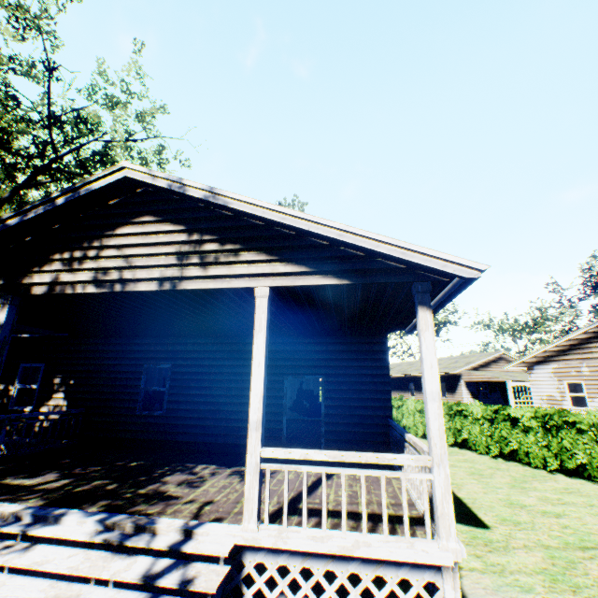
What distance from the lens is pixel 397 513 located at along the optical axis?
4832 mm

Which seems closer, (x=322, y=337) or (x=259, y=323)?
(x=259, y=323)

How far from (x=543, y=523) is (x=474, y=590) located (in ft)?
12.6

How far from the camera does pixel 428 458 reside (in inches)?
155

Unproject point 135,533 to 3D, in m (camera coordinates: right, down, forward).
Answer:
(-2.23, 3.18, 4.07)

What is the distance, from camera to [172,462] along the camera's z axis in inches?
301

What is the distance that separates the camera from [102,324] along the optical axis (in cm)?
837

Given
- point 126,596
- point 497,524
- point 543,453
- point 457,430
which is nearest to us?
point 126,596

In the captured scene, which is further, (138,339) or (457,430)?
(457,430)

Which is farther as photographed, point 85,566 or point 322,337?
point 322,337

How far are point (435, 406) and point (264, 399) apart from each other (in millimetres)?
2425

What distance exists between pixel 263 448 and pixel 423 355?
2.66 metres

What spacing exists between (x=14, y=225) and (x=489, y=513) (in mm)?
12125

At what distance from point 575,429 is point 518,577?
27.3 feet

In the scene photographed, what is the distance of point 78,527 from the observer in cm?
419

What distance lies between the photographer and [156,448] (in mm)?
9242

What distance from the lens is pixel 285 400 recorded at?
919 centimetres

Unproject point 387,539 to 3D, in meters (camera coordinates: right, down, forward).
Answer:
(1.11, 3.03, 3.76)

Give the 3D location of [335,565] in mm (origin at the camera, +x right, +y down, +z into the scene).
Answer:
(470, 3398, 3809)

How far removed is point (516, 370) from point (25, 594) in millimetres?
37349

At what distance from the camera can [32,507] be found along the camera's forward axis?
4.58m

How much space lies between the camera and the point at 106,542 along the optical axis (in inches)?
153

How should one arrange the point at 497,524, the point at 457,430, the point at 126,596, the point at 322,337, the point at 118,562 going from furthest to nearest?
1. the point at 457,430
2. the point at 322,337
3. the point at 497,524
4. the point at 118,562
5. the point at 126,596
